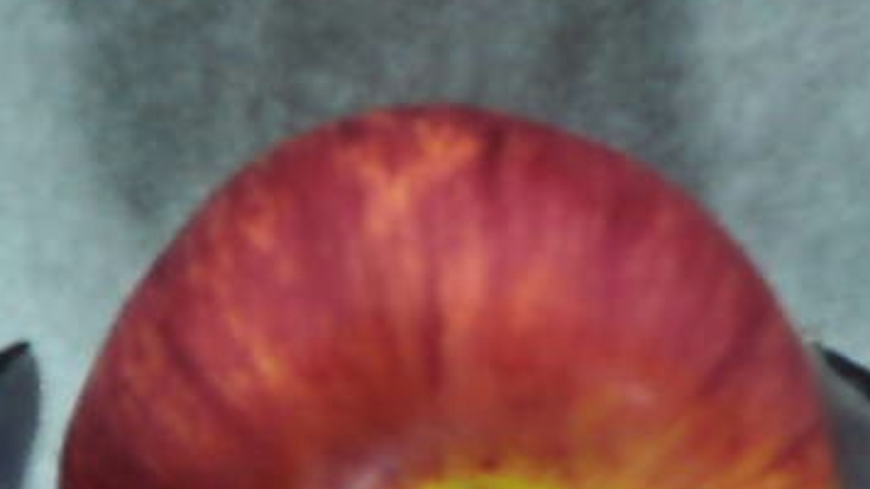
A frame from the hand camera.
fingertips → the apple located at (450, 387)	0.043 m
